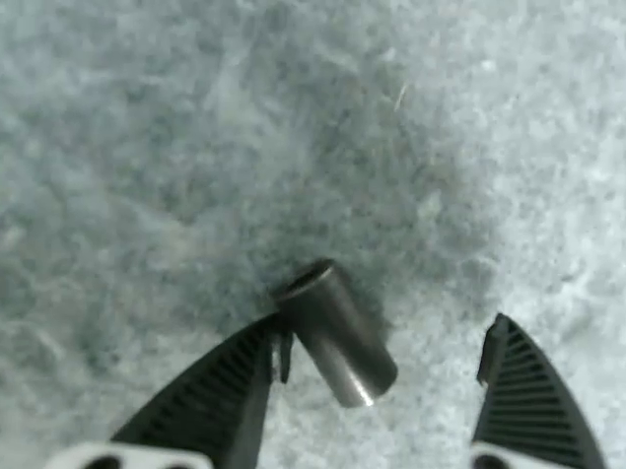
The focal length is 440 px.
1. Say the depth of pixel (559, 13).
0.110 metres
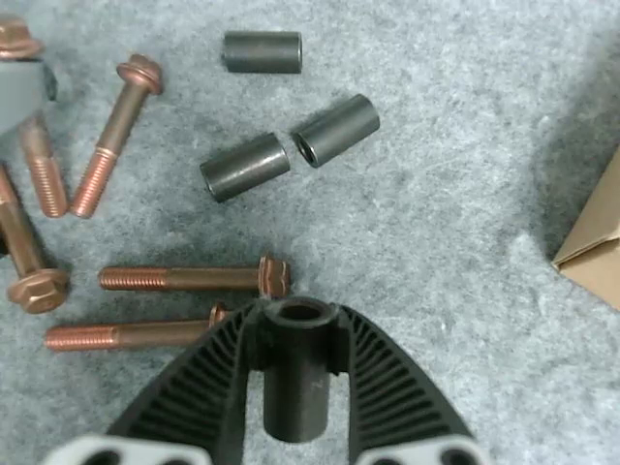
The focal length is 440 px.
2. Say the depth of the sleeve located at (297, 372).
0.113 metres
